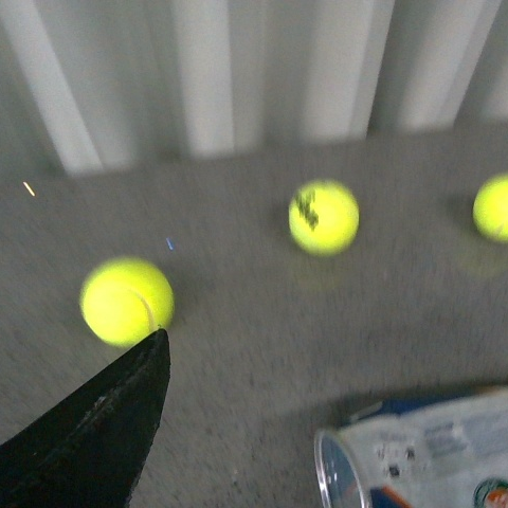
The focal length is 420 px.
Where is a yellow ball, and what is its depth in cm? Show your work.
Location: (127, 295)
Edges: (86, 322), (165, 277)
Size in the image = sqrt((165 - 86)**2 + (322 - 277)**2) = 91 px
Actual size ~ 6.6 cm
Distance = focal length * actual size / size in the image = 420 * 6.6 / 91 = 30.5 cm
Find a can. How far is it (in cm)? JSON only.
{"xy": [459, 450], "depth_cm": 25.1}
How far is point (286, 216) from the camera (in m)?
0.460
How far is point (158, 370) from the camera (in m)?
0.094
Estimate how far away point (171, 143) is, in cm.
52.0
